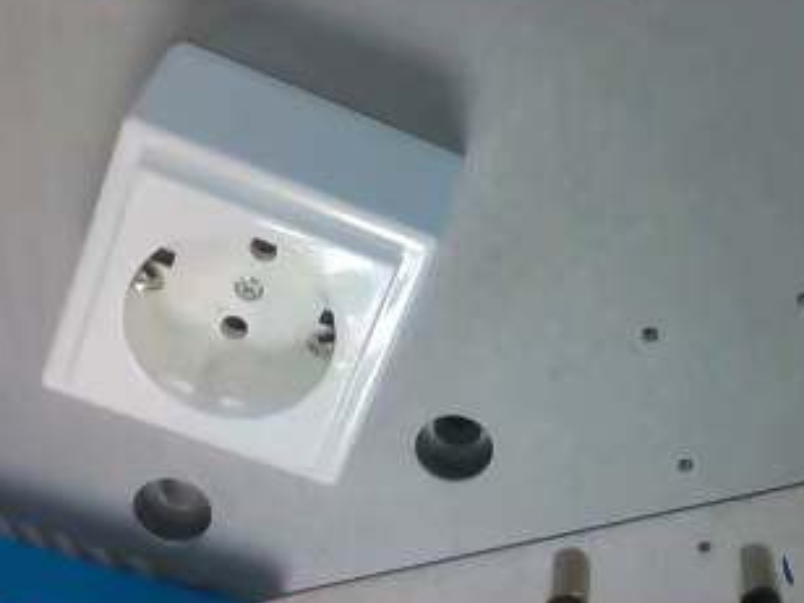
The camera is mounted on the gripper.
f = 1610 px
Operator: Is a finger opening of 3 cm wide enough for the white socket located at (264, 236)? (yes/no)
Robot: no
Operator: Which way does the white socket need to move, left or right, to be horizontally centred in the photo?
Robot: right
